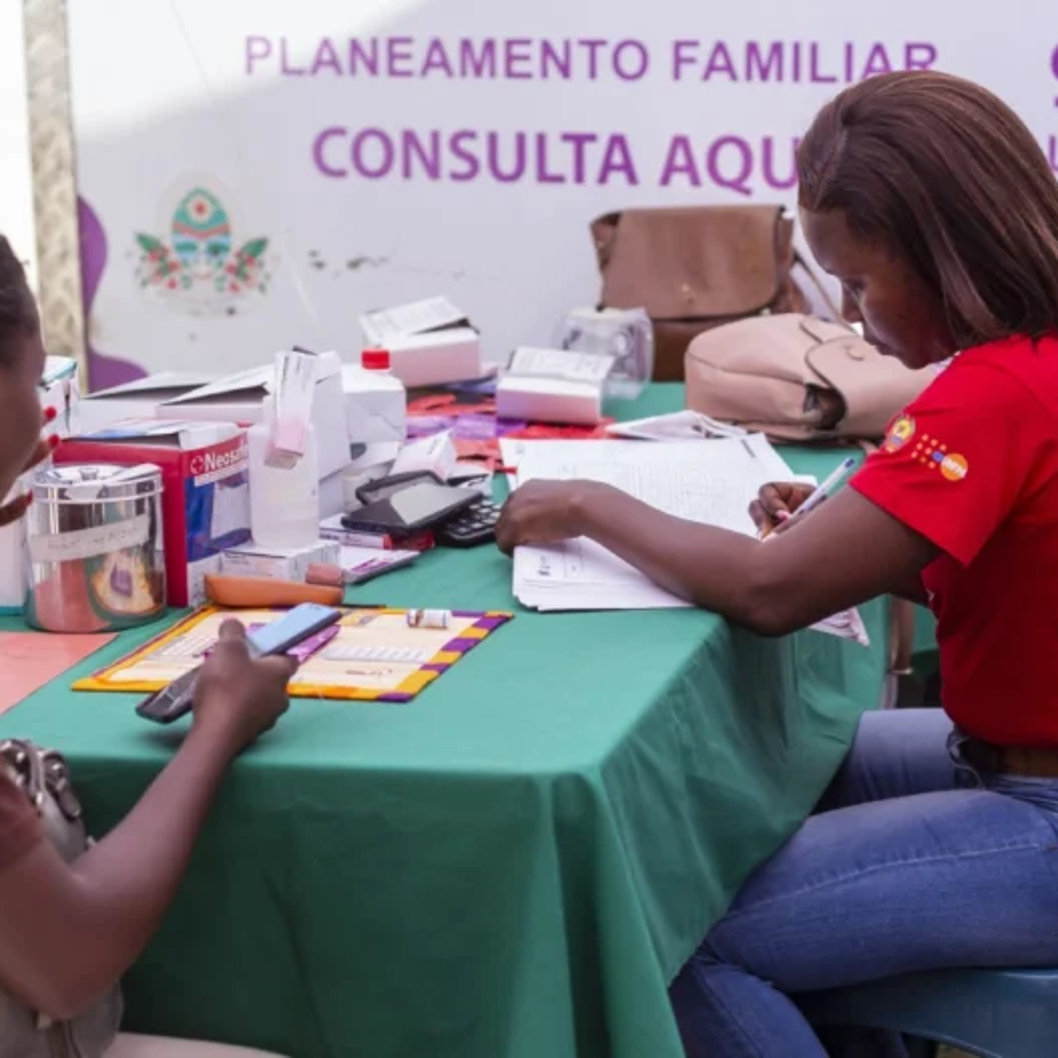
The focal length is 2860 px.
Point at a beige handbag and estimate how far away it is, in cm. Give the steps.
Position in the image: (798, 378)
Edges: (685, 364), (918, 394)
Size in the image = √((918 − 685)² + (394 − 364)²) = 235 px
True size ≈ 24.4 cm
Depth = focal length × true size ÷ size in the image = 2860 × 24.4 ÷ 235 = 297.0 cm
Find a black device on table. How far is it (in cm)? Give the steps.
Position in the image: (257, 645)
Edges: (137, 715), (332, 607)
Size in the image = √((332 − 137)² + (715 − 607)²) = 223 px
True size ≈ 16.0 cm
Depth = focal length × true size ÷ size in the image = 2860 × 16.0 ÷ 223 = 205.2 cm
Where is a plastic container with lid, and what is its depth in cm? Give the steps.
Position in the image: (95, 547)
Edges: (83, 631), (107, 462)
Size in the image = √((107 − 83)² + (631 − 462)²) = 171 px
True size ≈ 13.0 cm
Depth = focal length × true size ÷ size in the image = 2860 × 13.0 ÷ 171 = 217.4 cm
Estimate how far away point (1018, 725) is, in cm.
220.9
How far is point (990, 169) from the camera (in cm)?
215.0
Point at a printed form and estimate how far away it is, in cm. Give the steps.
Position in the image: (661, 488)
Edges: (514, 553), (798, 478)
Size in the image = √((798 − 514)² + (553 − 478)²) = 294 px
True size ≈ 26.6 cm
Depth = focal length × true size ÷ size in the image = 2860 × 26.6 ÷ 294 = 258.8 cm
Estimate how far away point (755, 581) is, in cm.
215.7
